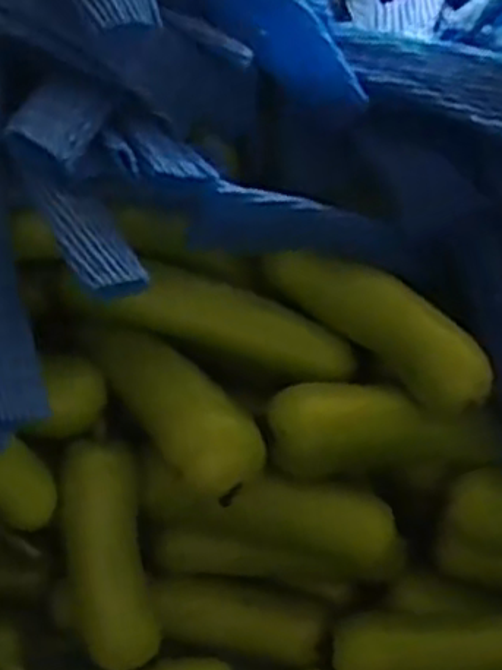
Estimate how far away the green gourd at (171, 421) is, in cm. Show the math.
Edges: (100, 331), (240, 486)
Actual size ≈ 16.4 cm
Apparent size = √((240 − 100)² + (486 − 331)²) = 209 px
Focal length ≈ 860 px
Depth = focal length × actual size ÷ apparent size = 860 × 16.4 ÷ 209 = 67.5 cm
